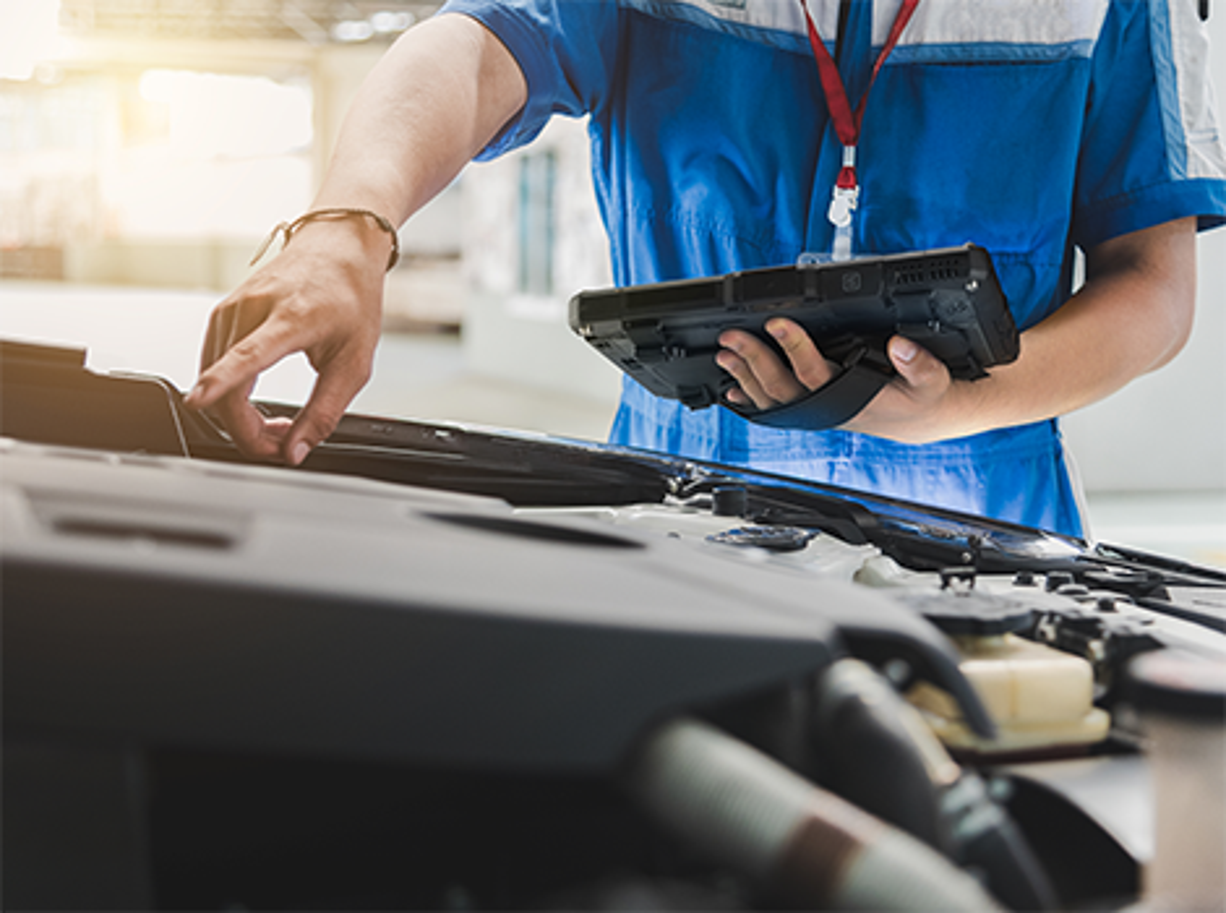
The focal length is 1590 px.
<question>bigger one? the black tablet near (815,303) vs the gold bracelet near (329,215)
A) the gold bracelet B) the black tablet</question>
<answer>B</answer>
